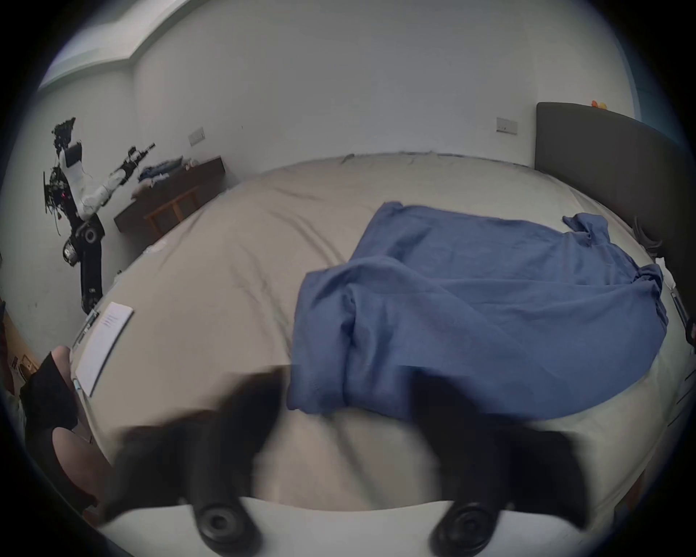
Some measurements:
Figure out the depth difference between pixel <339, 126> and the closer pixel <199, 299>
Answer:
79.8 cm
Figure out the depth difference between pixel <395, 165> and the closer pixel <353, 190>
Answer:
25.1 cm
Figure out the depth difference between pixel <201, 232> and the closer pixel <329, 264>
Answer:
20.6 cm
